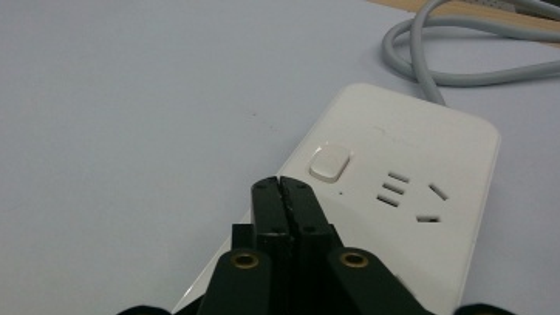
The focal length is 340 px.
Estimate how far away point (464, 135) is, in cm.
13.9
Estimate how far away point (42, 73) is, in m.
0.23
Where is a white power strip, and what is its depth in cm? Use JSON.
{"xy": [393, 156], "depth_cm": 13.3}
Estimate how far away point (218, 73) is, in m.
0.23
